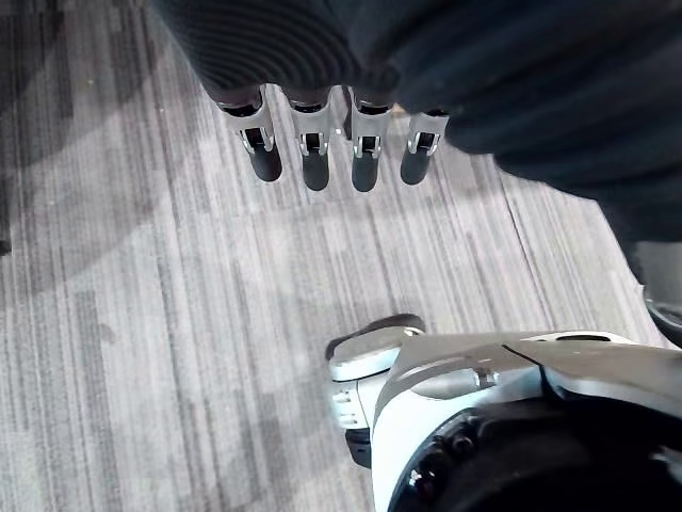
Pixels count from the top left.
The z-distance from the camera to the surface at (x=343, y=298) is 0.597 m.
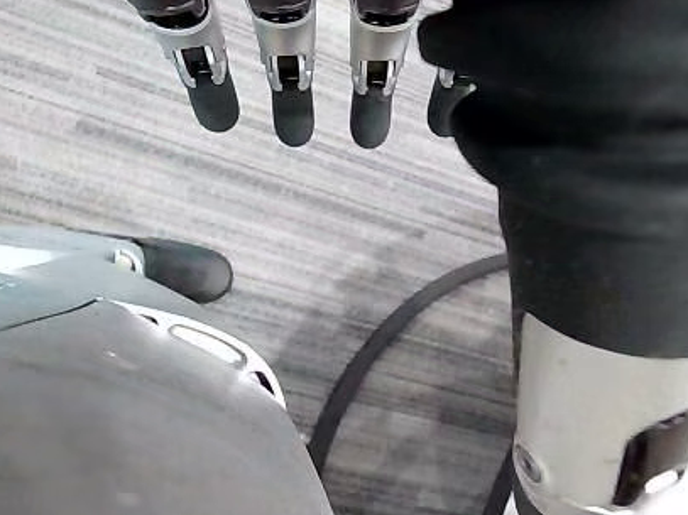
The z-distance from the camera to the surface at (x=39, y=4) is 0.547 m.
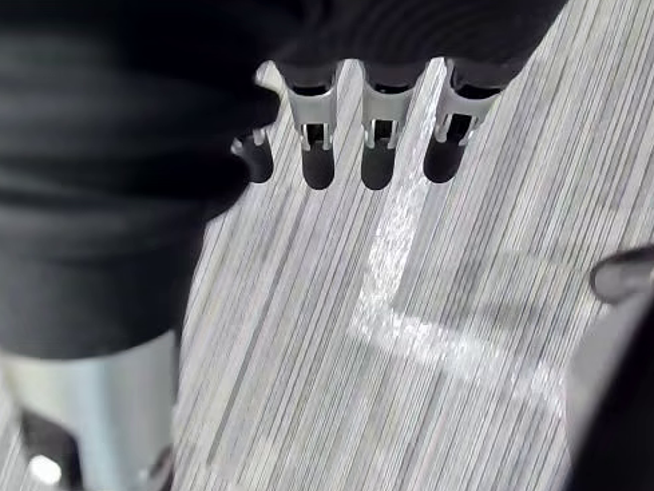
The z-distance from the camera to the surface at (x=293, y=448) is 0.565 m.
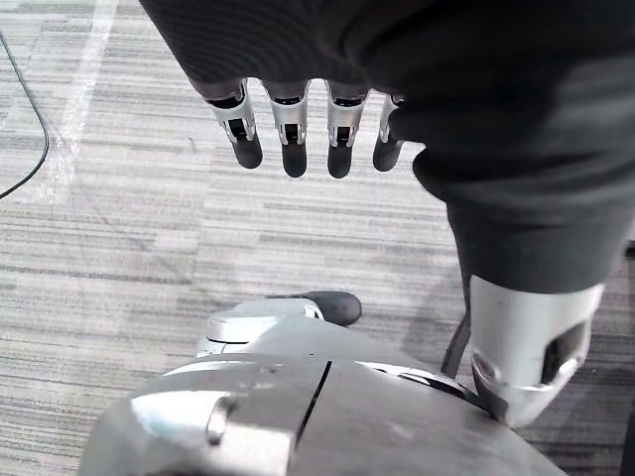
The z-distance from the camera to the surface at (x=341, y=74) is 0.089 m.
